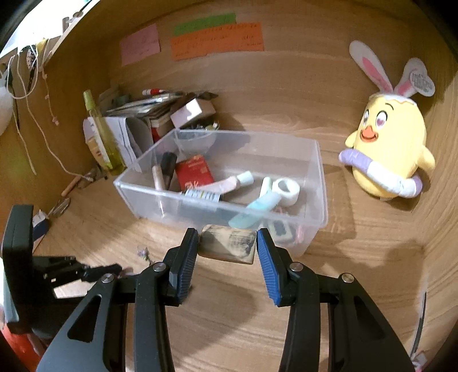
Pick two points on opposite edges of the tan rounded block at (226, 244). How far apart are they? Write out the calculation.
Physical span: about 2.4 cm
Edge pixels: (224, 261), (229, 226)
Apparent span = sqrt((229 - 224)^2 + (261 - 226)^2) = 35 px
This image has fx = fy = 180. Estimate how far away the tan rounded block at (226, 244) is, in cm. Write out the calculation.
Distance = focal length * physical span / apparent span = 180 * 2.4 / 35 = 12.3 cm
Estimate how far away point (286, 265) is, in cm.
7.9
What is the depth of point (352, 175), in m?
0.279
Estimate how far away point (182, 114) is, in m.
0.331
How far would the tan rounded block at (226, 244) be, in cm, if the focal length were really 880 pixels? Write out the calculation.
Distance = focal length * physical span / apparent span = 880 * 2.4 / 35 = 60.3 cm
